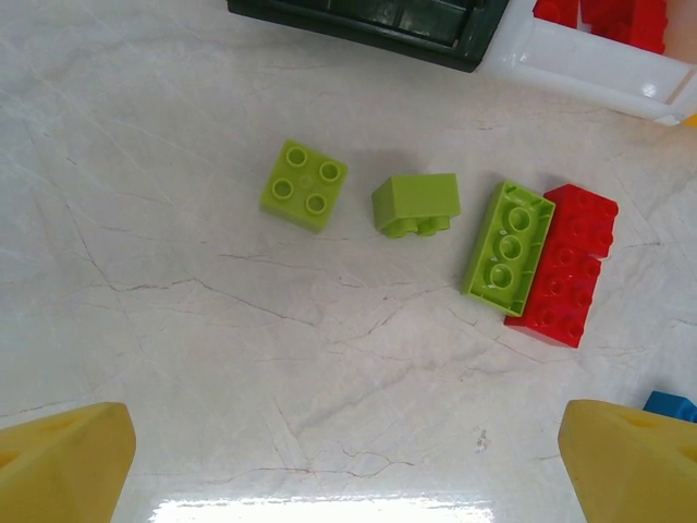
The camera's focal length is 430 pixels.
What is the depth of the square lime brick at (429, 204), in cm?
20.2
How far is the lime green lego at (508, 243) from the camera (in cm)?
22.4
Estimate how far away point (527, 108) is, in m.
0.243
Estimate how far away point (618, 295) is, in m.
0.242
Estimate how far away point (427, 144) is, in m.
0.228
